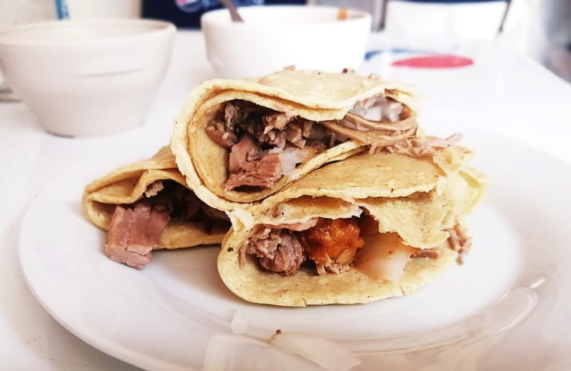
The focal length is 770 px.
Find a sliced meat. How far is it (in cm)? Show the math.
Pixel: (150, 221)
Opposite edges: (105, 252), (194, 194)
Span in the image = sqrt((194 - 105)^2 + (252 - 194)^2) = 106 px
True span ≈ 5.0 cm
Depth = focal length * true span / span in the image = 770 * 5.0 / 106 = 36.3 cm
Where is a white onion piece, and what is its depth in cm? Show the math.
Pixel: (383, 256)
Opposite edges: (354, 262), (415, 250)
Span in the image = sqrt((415 - 354)^2 + (262 - 250)^2) = 62 px
True span ≈ 2.8 cm
Depth = focal length * true span / span in the image = 770 * 2.8 / 62 = 34.8 cm
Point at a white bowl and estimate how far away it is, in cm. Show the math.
Pixel: (285, 40)
Opposite edges: (206, 42), (367, 35)
Span in the image = sqrt((367 - 206)^2 + (42 - 35)^2) = 161 px
True span ≈ 10.3 cm
Depth = focal length * true span / span in the image = 770 * 10.3 / 161 = 49.3 cm
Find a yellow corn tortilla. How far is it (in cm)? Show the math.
Pixel: (388, 214)
Opposite edges: (222, 278), (484, 186)
Span in the image = sqrt((484 - 222)^2 + (278 - 186)^2) = 278 px
True span ≈ 11.9 cm
Depth = focal length * true span / span in the image = 770 * 11.9 / 278 = 33.0 cm
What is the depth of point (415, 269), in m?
0.341
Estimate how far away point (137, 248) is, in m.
0.342
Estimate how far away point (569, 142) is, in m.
0.466
